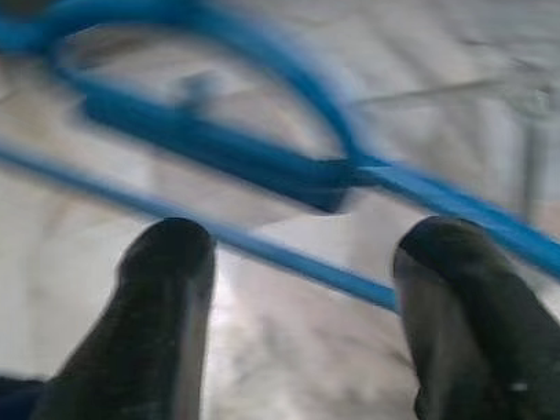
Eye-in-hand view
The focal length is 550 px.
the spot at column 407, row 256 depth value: 10 cm.
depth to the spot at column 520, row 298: 7 cm.
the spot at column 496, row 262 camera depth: 8 cm.
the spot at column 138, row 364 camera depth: 6 cm.
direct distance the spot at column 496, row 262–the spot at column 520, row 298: 1 cm.
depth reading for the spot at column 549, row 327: 7 cm.
